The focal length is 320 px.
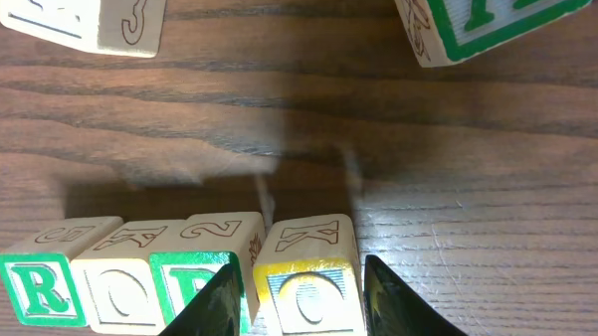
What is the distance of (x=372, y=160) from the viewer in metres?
0.112

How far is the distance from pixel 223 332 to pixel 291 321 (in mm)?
26

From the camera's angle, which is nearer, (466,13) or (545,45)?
(466,13)

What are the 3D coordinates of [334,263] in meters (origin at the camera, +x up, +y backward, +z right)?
(-0.027, -0.090, 0.010)

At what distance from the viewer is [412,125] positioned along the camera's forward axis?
0.352 ft

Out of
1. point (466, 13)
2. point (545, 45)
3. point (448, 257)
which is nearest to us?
point (466, 13)

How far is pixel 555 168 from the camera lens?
0.343 ft

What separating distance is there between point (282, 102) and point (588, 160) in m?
0.099

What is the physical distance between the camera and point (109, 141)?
0.124 meters

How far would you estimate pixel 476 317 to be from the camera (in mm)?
122

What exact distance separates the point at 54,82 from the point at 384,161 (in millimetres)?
128

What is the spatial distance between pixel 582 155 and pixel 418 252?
0.059 m

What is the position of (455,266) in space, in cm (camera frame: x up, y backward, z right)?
(-3.6, -11.8, 5.7)

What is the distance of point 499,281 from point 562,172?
1.71 inches

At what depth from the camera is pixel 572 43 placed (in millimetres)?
95

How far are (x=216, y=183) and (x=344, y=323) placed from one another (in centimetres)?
6.6

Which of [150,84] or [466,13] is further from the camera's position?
[150,84]

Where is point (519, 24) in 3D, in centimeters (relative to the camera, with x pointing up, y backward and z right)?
(3.1, -7.0, 4.8)

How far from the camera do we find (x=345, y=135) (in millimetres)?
111

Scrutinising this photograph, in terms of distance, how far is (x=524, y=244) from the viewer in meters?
0.112

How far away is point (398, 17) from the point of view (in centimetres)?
9.9

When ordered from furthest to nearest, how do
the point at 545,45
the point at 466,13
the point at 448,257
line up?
the point at 448,257 > the point at 545,45 > the point at 466,13
